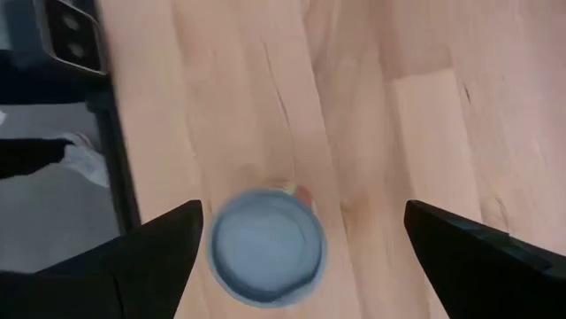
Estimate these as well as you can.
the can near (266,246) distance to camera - 15.1 centimeters
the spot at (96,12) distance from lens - 22.1 centimeters
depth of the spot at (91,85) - 20.6 centimeters
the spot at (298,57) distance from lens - 20.6 centimeters
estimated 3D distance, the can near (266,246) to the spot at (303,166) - 7.4 centimeters
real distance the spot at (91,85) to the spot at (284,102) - 14.0 centimeters
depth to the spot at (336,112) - 20.4 centimeters
